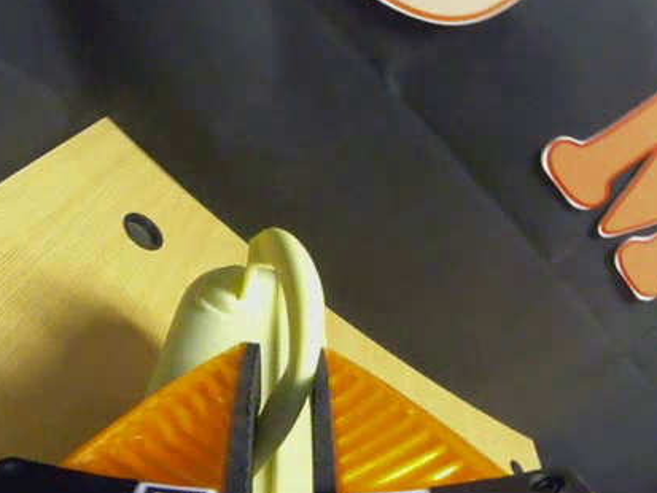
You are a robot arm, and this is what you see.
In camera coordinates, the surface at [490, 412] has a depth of 1.020 meters.
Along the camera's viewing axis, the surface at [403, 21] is 0.513 meters out.
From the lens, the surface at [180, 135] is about 0.671 meters away.
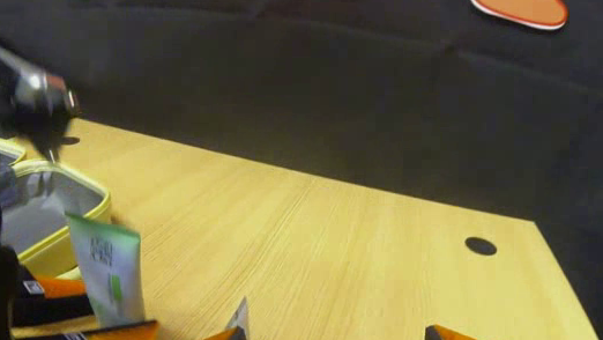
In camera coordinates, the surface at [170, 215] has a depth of 0.503 meters.
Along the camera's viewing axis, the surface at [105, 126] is 0.810 meters out.
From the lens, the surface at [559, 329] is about 0.329 meters away.
